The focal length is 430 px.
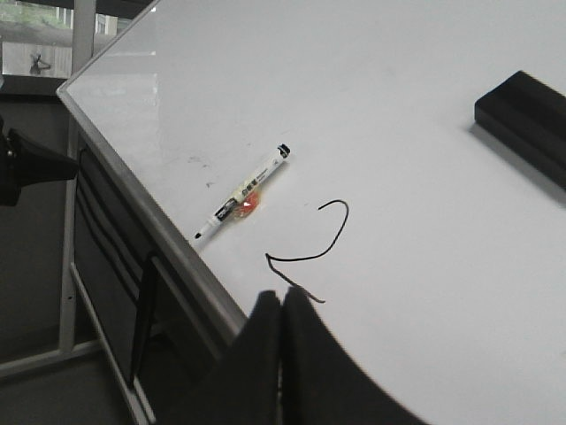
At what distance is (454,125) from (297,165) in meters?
0.165

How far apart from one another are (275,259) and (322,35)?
338mm

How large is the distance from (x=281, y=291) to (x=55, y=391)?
116.7 cm

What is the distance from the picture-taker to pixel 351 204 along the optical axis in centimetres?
42.0

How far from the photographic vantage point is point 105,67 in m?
0.850

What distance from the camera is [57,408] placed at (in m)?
1.213

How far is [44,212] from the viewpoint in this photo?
3.502ft

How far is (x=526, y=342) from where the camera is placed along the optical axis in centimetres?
29.3

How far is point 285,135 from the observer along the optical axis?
0.519 meters

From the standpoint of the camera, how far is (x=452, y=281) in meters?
0.336

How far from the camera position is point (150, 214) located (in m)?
0.544

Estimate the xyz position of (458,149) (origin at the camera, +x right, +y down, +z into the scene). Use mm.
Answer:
(160, -50, 403)

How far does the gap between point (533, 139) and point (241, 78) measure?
39.8 cm

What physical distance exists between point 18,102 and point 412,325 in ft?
3.144

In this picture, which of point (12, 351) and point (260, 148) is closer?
point (260, 148)

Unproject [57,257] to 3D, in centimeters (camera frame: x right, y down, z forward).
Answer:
(-59.7, 14.1, 114.1)

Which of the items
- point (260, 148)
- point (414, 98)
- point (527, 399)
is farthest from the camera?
point (260, 148)

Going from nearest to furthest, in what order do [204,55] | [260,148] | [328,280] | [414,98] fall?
[328,280] → [414,98] → [260,148] → [204,55]

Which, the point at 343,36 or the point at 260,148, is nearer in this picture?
the point at 260,148

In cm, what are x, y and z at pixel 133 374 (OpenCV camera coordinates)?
(-27.0, 30.2, 77.3)

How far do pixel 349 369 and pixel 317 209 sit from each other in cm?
35.9

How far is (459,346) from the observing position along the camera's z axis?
0.309m

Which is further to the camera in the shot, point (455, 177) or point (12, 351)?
point (12, 351)
